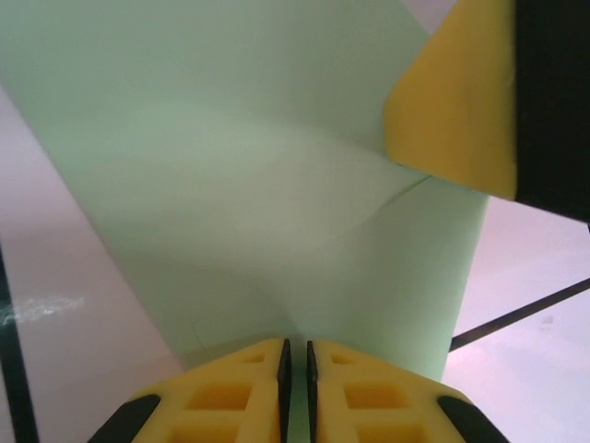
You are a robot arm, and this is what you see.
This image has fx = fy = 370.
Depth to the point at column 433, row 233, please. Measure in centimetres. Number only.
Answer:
12.0
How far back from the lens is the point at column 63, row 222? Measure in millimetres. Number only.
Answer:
82
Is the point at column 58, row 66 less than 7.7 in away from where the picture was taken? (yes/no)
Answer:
Yes.
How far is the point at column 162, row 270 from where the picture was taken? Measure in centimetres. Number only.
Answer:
8.9
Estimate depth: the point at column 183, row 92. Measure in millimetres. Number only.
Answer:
95
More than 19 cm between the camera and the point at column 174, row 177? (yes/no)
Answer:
No.
